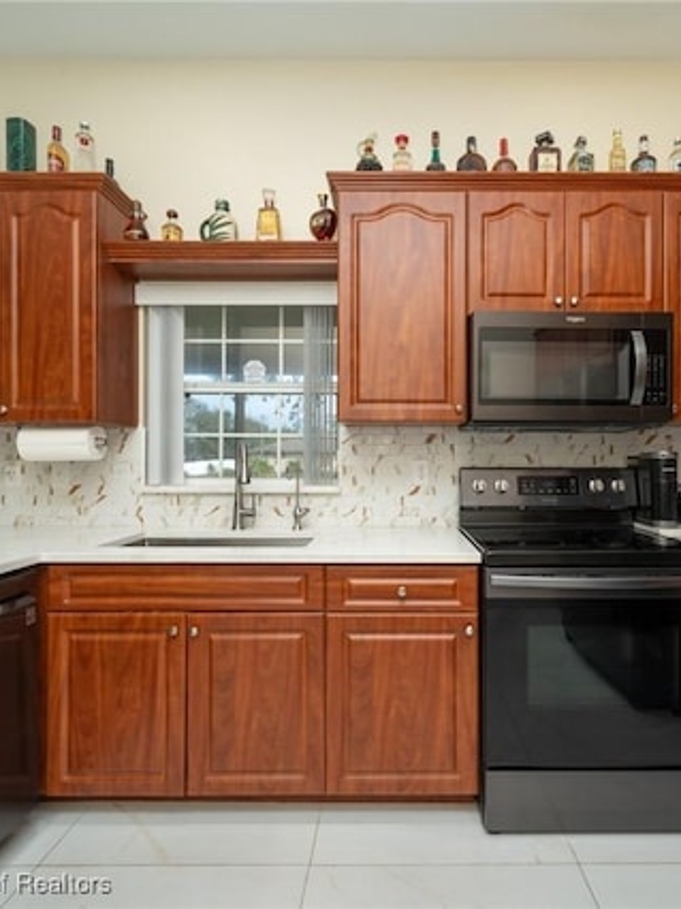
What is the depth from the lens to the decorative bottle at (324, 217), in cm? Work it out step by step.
Opposite edges: (322, 192), (322, 241)
Physical size across the view ≈ 20.2 cm
Size in the image = 241 - 192 = 49 px
Focal length ≈ 560 px
Distance from the camera = focal length * physical size / size in the image = 560 * 20.2 / 49 = 230.9 cm
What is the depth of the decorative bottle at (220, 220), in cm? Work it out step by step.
Opposite edges: (219, 198), (219, 241)
Physical size across the view ≈ 18.1 cm
Size in the image = 241 - 198 = 43 px
Distance from the camera = focal length * physical size / size in the image = 560 * 18.1 / 43 = 235.7 cm
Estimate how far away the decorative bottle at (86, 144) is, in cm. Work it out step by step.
Opposite edges: (85, 122), (85, 171)
Physical size across the view ≈ 20.2 cm
Size in the image = 171 - 122 = 49 px
Distance from the camera = focal length * physical size / size in the image = 560 * 20.2 / 49 = 230.9 cm
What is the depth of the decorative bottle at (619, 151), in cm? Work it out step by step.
Opposite edges: (618, 129), (618, 172)
Physical size across the view ≈ 17.5 cm
Size in the image = 172 - 129 = 43 px
Distance from the camera = focal length * physical size / size in the image = 560 * 17.5 / 43 = 227.9 cm
